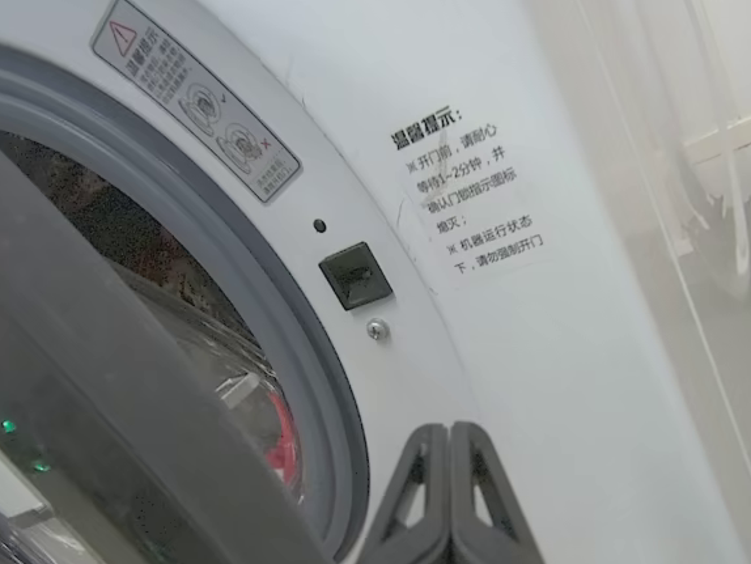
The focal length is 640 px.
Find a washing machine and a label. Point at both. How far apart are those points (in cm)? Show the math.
Washing machine: pixel (105, 160), depth ≈ 23.7 cm
Label: pixel (134, 42), depth ≈ 21.0 cm
Offset in the image plane ≈ 3.9 cm
Depth offset = 23.7 − 21.0 = 2.7 cm
Total distance = √(offset in the image plane² + depth offset²) = √(3.9² + 2.7²) = 4.7 cm
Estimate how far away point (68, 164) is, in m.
0.260
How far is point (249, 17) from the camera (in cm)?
17.2
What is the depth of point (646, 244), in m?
0.189
